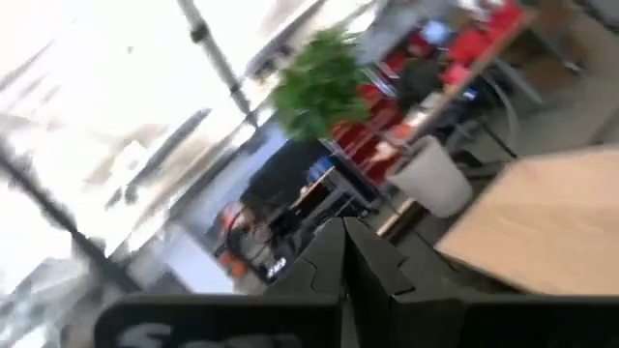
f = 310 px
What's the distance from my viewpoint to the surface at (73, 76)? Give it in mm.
2653 millimetres
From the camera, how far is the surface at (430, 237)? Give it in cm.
63.3 centimetres
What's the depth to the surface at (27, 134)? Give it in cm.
269.5 centimetres
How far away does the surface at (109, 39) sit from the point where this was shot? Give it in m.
2.627 metres
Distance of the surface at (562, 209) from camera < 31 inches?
yes
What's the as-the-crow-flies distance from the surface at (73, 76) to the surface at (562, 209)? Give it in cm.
339.0 centimetres
